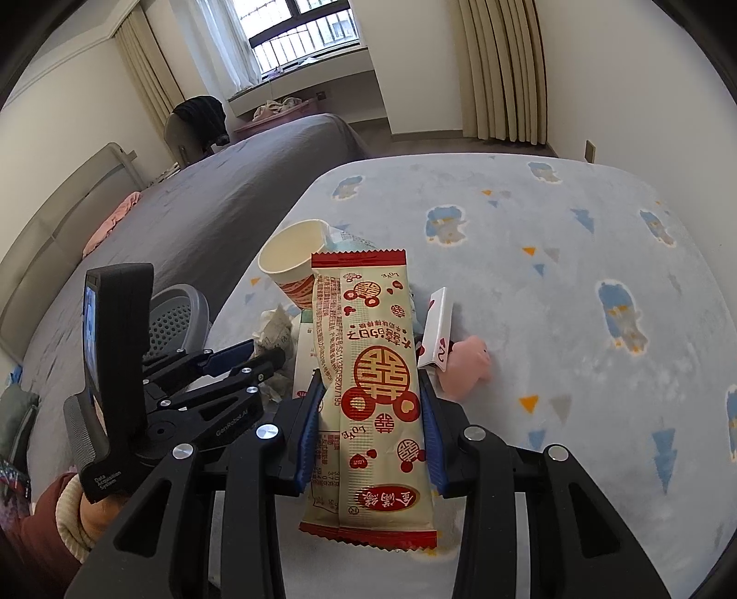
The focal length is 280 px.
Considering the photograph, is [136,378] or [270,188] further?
[270,188]

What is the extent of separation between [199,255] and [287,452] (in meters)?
0.600

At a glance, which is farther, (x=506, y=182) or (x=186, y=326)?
(x=186, y=326)

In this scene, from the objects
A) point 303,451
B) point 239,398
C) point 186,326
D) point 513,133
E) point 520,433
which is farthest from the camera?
point 513,133

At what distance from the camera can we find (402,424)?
3.67 inches

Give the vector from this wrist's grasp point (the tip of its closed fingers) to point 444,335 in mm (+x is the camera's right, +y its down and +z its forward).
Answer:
(53, -22, 75)

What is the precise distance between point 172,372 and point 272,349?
82mm

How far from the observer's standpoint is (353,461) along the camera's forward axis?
3.38 inches

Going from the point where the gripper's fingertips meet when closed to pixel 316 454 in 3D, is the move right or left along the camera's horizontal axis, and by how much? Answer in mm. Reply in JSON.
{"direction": "left", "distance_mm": 20}

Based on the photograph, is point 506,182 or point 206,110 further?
point 206,110

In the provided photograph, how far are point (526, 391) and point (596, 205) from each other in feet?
1.042

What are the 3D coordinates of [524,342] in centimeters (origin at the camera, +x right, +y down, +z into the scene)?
(13.0, 2.3, 21.3)

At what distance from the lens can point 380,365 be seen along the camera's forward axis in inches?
4.10

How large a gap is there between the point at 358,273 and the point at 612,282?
27.6 cm

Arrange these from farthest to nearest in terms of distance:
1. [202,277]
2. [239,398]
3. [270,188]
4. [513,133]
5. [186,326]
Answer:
1. [513,133]
2. [270,188]
3. [202,277]
4. [186,326]
5. [239,398]

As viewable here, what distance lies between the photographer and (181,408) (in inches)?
5.04

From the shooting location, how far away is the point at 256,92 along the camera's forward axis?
1.707 metres

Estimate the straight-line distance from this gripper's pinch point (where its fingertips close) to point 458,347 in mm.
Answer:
93

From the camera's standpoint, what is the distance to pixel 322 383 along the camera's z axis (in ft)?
0.348

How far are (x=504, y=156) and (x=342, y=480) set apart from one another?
0.549 m

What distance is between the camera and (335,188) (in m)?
0.468

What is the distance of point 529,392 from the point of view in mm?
188

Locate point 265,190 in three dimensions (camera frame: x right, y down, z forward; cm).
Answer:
(-28.1, -33.2, 67.1)

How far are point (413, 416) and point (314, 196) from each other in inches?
18.09

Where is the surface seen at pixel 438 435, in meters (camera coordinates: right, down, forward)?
(0.021, 0.036, 0.079)

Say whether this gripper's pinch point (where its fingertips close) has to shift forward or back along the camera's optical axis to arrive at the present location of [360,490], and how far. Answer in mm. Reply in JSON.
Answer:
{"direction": "back", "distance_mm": 48}

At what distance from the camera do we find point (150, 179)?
5.942 feet
